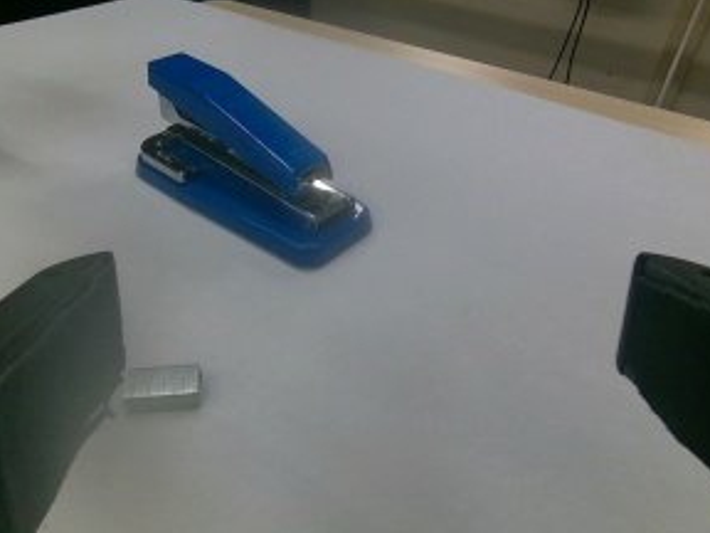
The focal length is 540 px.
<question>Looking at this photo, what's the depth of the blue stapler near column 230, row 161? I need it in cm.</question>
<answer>26.3 cm</answer>
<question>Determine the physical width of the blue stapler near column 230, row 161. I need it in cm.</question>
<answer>5.7 cm</answer>
